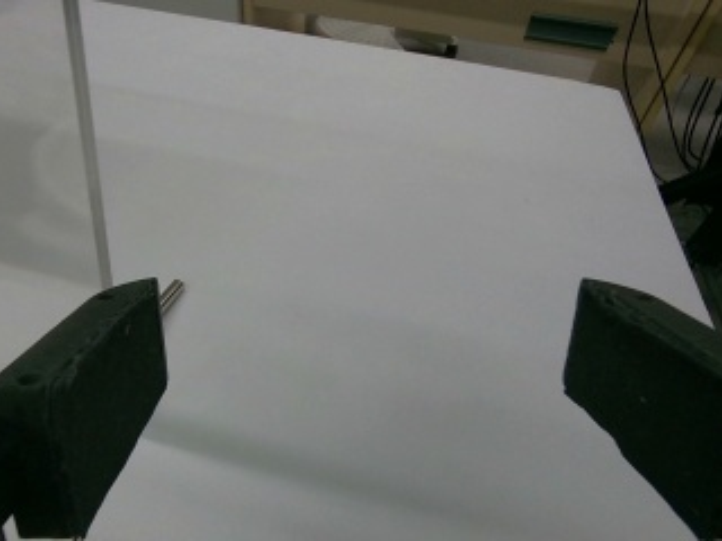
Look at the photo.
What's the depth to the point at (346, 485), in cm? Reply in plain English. The distance from the camera to the point at (346, 485) is 16.4 cm.
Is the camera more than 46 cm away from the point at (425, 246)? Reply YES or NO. NO.
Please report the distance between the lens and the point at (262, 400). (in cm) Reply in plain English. Looking through the camera, the point at (262, 400) is about 18.3 cm away.
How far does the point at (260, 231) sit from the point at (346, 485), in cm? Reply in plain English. The point at (346, 485) and the point at (260, 231) are 13.6 cm apart.
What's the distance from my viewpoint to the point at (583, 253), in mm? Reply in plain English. The point at (583, 253) appears at a camera distance of 271 mm.
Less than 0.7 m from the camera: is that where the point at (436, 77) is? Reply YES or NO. YES.
